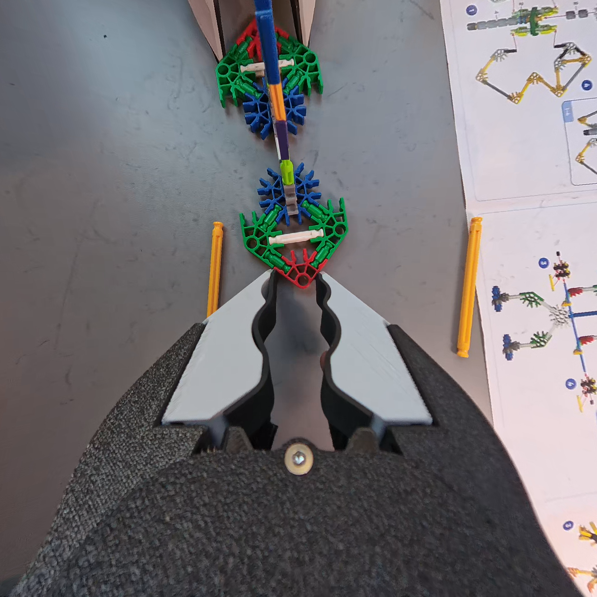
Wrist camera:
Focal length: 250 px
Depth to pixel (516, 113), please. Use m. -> 0.162 meters
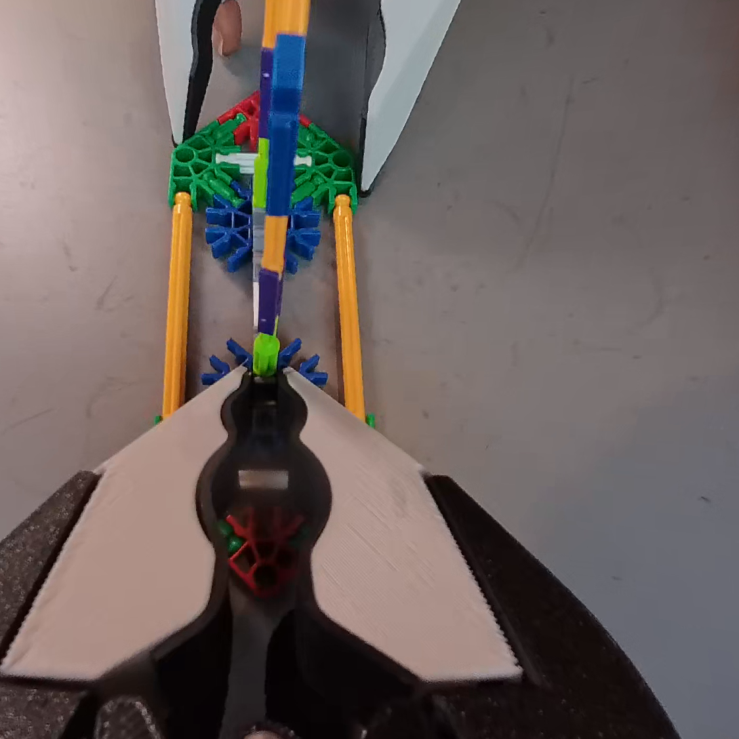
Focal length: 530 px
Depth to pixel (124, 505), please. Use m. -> 0.080 meters
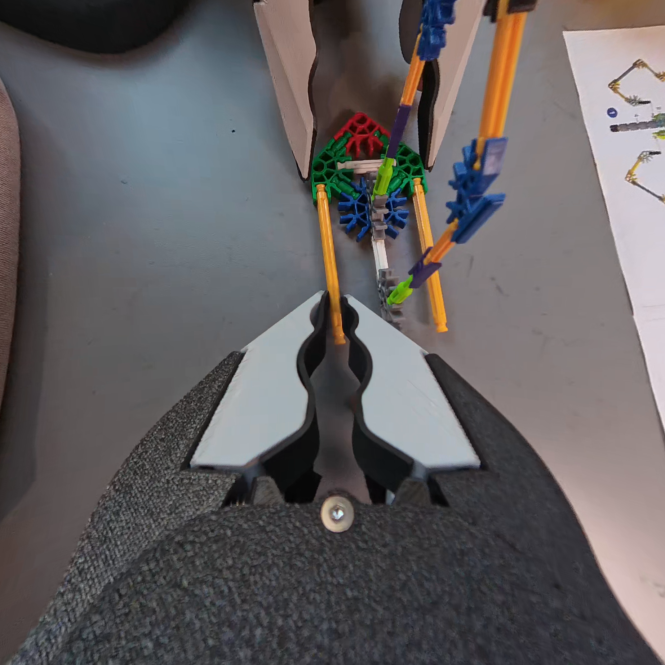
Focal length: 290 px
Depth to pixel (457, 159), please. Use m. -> 0.169 meters
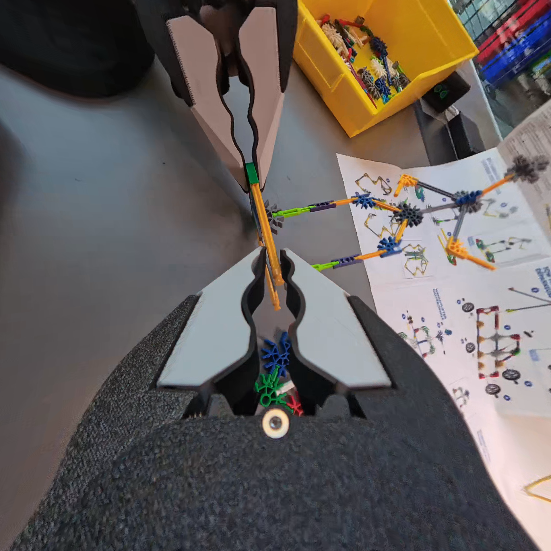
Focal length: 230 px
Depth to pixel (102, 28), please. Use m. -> 0.189 meters
